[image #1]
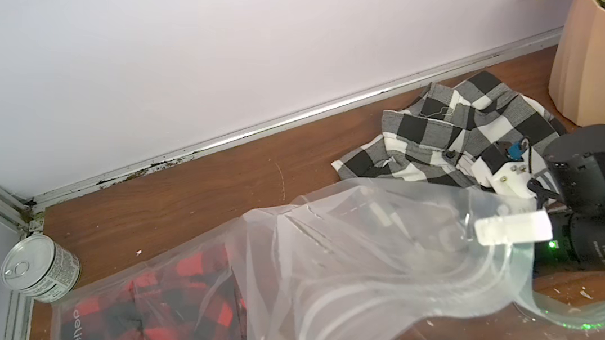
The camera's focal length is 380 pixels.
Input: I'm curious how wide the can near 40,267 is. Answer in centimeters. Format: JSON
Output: {"value_cm": 9.6}
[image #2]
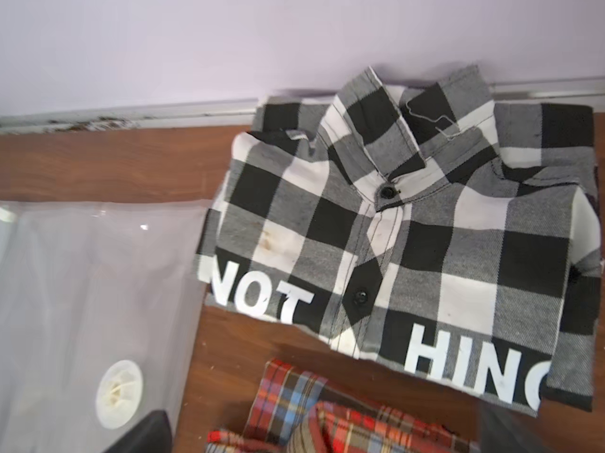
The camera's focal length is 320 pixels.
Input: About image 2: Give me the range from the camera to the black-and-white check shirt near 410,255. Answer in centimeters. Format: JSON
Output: {"value_cm": 26.3}
